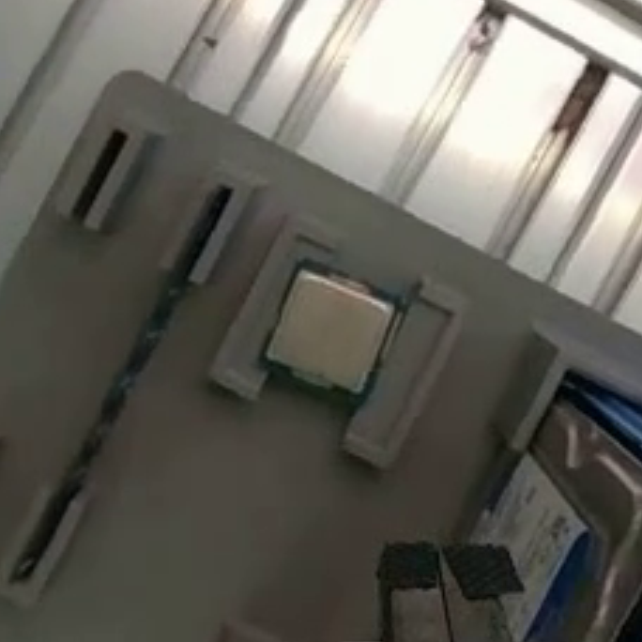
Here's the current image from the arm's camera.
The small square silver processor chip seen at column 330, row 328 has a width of 3.3 centimetres.
